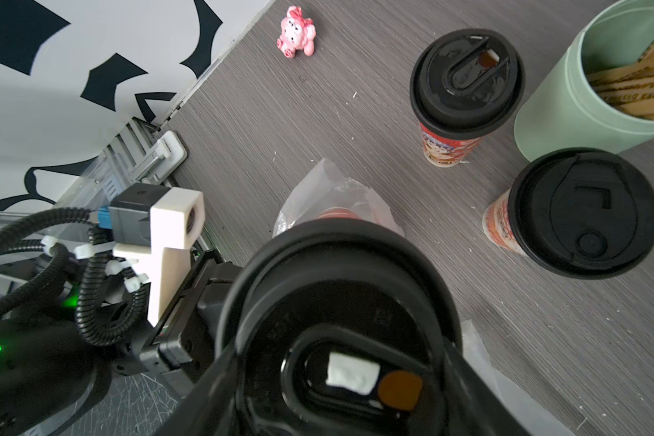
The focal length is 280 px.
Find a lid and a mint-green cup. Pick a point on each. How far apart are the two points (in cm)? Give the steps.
Lid: at (585, 216), depth ≈ 18.5 cm
Mint-green cup: at (566, 117), depth ≈ 25.4 cm
Difference across the image ≈ 9.0 cm
Depth difference = 25.4 - 18.5 = 6.9 cm
Total distance = sqrt(difference across the image^2 + depth difference^2) = sqrt(9.0^2 + 6.9^2) = 11.3 cm
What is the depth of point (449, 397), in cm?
7.8
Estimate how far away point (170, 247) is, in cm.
18.6
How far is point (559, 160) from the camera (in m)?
0.20
